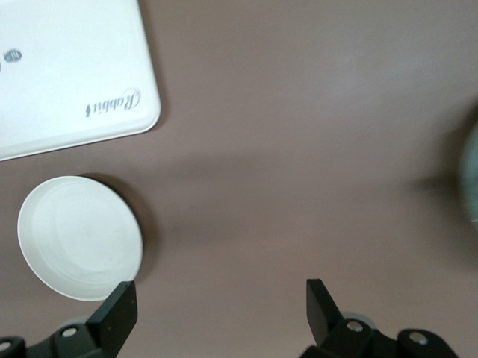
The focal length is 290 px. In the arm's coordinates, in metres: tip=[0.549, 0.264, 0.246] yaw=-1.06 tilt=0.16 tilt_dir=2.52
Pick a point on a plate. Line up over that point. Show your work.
Plate: at (80, 240)
Going straight down, the gripper lands at: (256, 191)
Gap right in the picture ≈ -0.262 m
Gap up in the picture ≈ -0.075 m
Picture right, in the arm's axes = (cos(yaw), sin(yaw)) = (cos(-1.06), sin(-1.06)) = (0.489, -0.872)
Picture up, in the arm's axes = (-sin(yaw), cos(yaw)) = (0.872, 0.489)
Move = gap right × picture right + gap up × picture up = -0.262 × (0.489, -0.872) + (-0.075) × (0.872, 0.489) = (-0.194, 0.192) m
New position = tip + move = (0.549, 0.264) + (-0.194, 0.192) = (0.355, 0.456) m
Distance to move = √((-0.194)² + 0.192²) = 0.273 m
Lined up before the move (within 0.02 m)? 0.273 ≥ 0.02, so no
